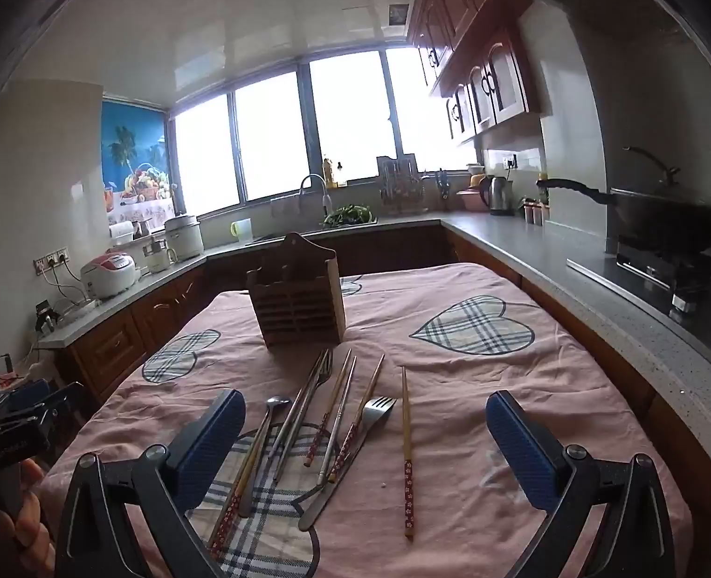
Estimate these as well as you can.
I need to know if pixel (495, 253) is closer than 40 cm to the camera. nope
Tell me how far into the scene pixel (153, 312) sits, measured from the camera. around 113 cm
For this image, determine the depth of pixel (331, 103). around 200 cm
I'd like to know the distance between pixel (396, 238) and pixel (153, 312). around 128 cm
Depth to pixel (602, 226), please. around 57 cm
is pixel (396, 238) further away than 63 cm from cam yep
